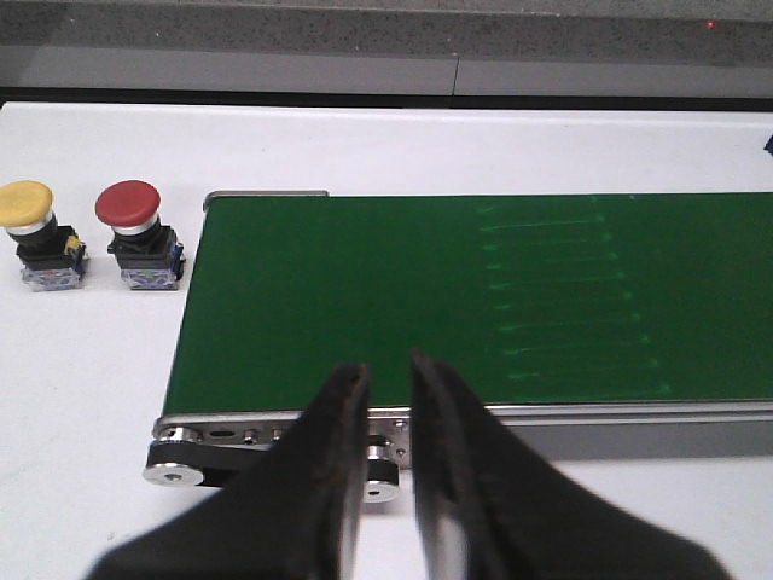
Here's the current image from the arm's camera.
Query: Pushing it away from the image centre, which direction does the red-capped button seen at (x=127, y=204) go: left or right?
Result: Left
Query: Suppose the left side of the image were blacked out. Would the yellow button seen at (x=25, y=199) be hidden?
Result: Yes
